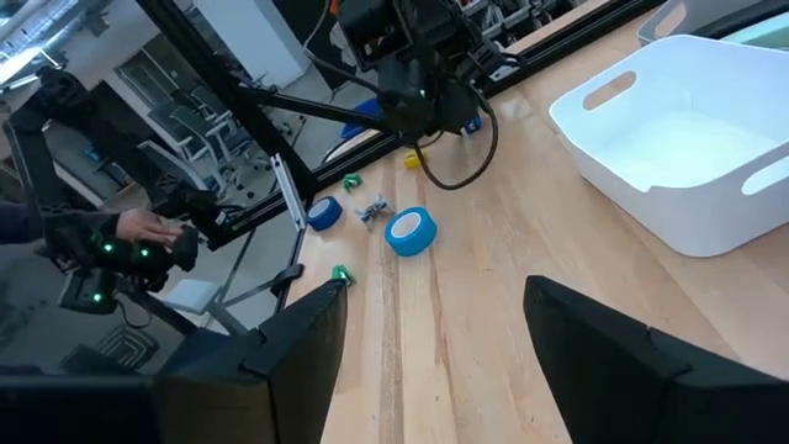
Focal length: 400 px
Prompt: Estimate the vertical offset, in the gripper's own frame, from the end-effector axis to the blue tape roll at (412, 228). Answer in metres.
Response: down: 0.117

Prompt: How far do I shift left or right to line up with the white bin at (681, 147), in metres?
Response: right: 0.262

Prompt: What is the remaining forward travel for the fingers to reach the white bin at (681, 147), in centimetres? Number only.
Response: 28.5

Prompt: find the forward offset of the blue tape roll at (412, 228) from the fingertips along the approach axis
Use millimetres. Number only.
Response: 351

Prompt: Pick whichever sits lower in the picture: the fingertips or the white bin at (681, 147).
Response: the fingertips

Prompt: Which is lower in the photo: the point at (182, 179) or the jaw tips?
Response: the jaw tips

